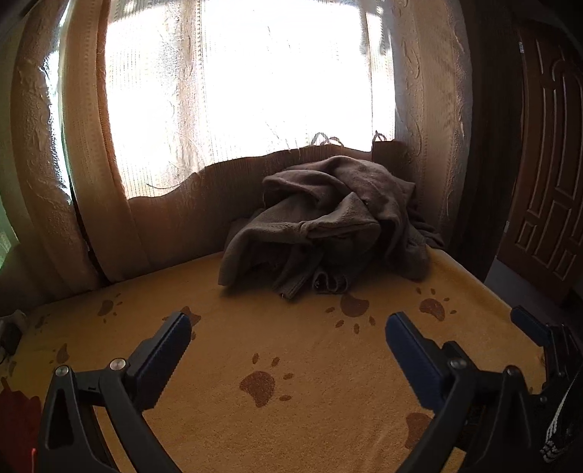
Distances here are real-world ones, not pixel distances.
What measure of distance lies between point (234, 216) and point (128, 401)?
40.9cm

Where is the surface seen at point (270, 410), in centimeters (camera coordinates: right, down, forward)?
(-2.0, 17.4, 18.7)

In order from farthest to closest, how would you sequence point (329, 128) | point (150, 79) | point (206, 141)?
1. point (329, 128)
2. point (206, 141)
3. point (150, 79)

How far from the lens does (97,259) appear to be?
1.030ft

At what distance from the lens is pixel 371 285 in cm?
34.5

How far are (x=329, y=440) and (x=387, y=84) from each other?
25.41 inches

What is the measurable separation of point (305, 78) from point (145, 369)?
18.15 inches

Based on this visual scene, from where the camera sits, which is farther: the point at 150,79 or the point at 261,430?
the point at 150,79

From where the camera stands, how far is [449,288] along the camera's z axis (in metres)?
0.315

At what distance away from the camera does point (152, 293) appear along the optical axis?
33.5 cm

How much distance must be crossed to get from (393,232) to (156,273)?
0.419 metres

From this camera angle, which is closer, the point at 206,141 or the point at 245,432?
the point at 245,432

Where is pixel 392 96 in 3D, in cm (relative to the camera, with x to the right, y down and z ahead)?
(24.1, -33.9, 45.0)

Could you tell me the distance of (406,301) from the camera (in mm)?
309

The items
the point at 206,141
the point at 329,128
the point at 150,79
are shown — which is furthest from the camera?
the point at 329,128

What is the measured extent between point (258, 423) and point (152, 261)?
340mm

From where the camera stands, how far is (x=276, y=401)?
196 millimetres

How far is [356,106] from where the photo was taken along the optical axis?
0.432 m

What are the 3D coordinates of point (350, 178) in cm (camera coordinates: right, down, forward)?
(9.8, -9.7, 37.0)

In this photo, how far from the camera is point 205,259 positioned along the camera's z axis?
41.4 centimetres

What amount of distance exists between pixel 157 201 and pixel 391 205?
375 mm

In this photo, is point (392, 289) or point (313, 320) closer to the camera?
point (313, 320)

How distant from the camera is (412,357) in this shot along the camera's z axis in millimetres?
73
